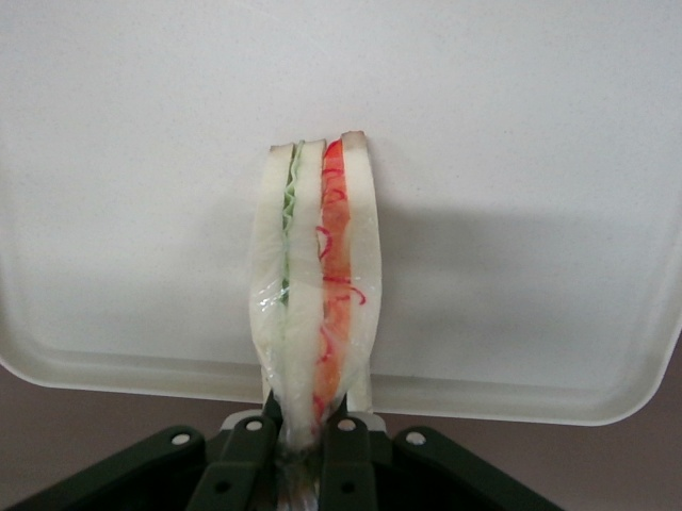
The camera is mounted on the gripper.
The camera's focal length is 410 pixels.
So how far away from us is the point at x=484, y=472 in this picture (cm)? Looks like 9.6 centimeters.
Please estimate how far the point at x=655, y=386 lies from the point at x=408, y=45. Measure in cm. Straight line: 23.1 centimeters.
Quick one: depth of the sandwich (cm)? It's about 14.3 centimeters away.
